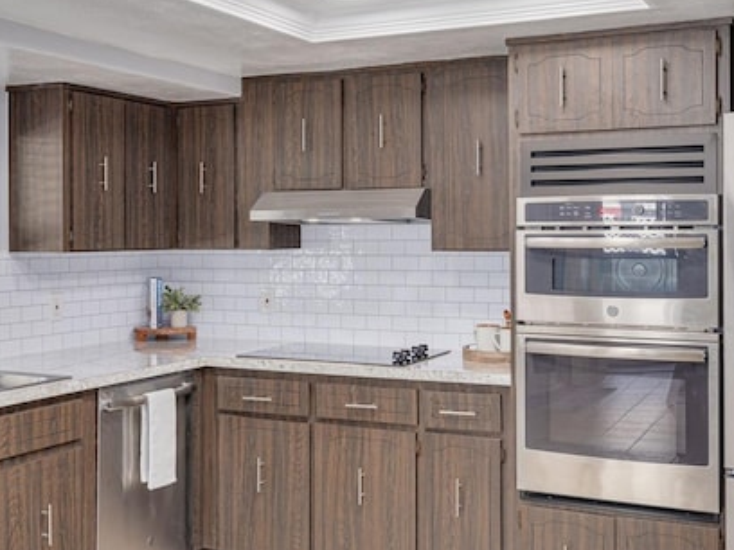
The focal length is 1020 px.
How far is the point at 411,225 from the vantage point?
5.14 metres

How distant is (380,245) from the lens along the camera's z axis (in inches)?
205

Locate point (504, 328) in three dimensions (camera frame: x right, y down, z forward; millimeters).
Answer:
(613, 236, 4602)

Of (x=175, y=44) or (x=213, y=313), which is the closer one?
(x=175, y=44)

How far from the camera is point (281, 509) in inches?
184

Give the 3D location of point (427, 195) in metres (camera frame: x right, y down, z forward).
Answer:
(0.27, -0.37, 4.68)

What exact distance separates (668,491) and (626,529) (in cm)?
22

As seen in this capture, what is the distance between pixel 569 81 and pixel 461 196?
0.82 metres

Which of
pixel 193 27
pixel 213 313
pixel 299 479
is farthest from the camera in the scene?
pixel 213 313

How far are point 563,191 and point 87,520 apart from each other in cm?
233

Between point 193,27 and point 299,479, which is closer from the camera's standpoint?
point 193,27

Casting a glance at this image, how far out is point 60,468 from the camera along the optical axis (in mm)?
4004

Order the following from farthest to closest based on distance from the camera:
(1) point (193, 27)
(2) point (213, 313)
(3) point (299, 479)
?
1. (2) point (213, 313)
2. (3) point (299, 479)
3. (1) point (193, 27)

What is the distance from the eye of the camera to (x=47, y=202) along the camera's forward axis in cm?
463

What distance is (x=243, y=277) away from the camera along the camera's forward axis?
18.2ft

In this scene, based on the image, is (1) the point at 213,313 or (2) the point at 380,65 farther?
(1) the point at 213,313

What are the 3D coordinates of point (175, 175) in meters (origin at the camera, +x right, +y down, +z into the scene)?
(-1.01, -0.53, 5.34)

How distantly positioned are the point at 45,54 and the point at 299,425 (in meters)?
1.93

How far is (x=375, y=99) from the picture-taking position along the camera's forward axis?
15.6ft

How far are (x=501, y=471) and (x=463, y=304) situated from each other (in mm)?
1005

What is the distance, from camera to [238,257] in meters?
5.58

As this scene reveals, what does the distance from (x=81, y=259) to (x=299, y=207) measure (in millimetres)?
1225

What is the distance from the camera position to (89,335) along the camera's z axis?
524 cm
